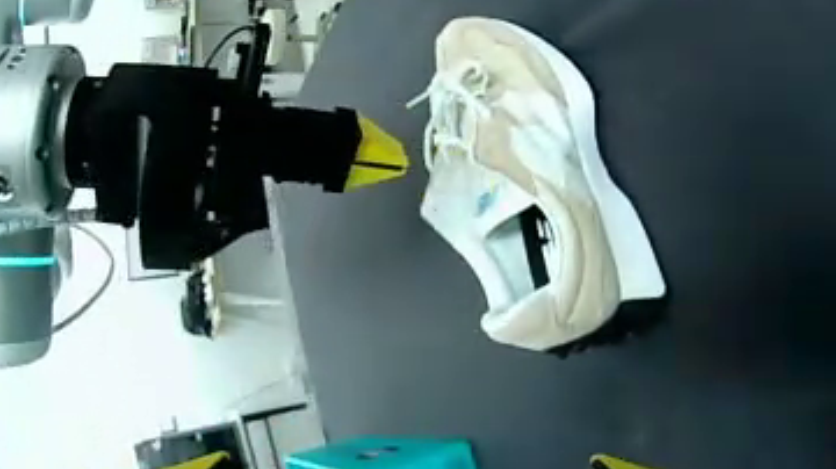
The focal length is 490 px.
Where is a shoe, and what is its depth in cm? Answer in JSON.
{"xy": [544, 207], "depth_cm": 28.5}
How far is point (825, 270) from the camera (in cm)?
20.0
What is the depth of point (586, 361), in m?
0.372
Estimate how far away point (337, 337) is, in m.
0.854
